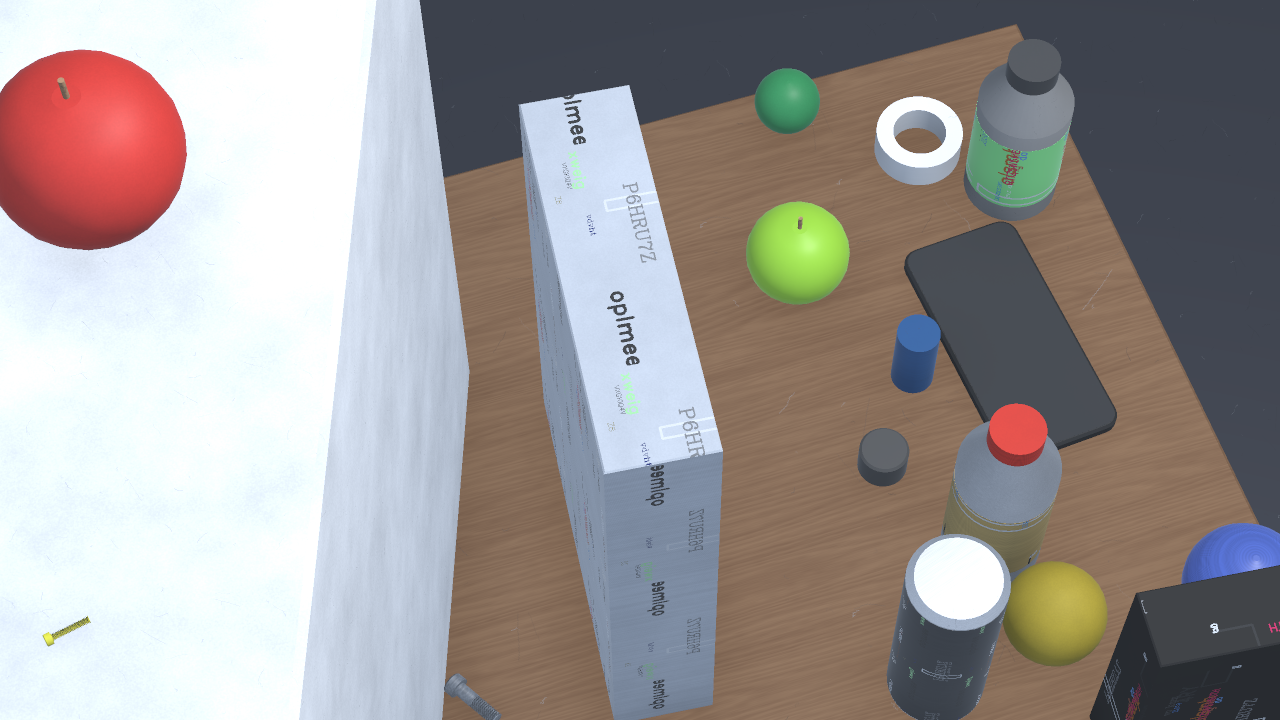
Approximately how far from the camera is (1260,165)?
2.441m

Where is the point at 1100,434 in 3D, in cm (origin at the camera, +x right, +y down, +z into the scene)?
(26.4, 4.3, 149.1)

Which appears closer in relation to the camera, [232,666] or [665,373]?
[232,666]

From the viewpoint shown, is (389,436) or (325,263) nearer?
(325,263)

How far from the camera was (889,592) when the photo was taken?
1445mm

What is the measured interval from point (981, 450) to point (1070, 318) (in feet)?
0.649

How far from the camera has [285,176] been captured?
1.014 meters

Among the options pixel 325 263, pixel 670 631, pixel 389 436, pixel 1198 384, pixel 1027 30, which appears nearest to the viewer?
pixel 325 263

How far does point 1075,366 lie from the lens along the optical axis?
4.940 ft

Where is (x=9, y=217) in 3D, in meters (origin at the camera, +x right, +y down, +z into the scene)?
(-0.235, -0.053, 0.970)

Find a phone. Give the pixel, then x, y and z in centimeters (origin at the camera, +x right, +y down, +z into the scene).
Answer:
[1009, 332], at (21.5, -1.6, 151.7)

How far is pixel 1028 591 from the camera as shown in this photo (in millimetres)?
1389

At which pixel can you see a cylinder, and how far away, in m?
[883,457], 1.464 m

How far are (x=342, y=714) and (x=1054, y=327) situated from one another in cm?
63.9

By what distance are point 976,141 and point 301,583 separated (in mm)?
707

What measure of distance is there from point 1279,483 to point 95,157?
5.063 feet

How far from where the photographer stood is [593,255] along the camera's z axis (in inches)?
47.39

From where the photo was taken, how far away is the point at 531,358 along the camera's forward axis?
4.990 feet

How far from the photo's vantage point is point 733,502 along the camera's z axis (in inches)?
58.01
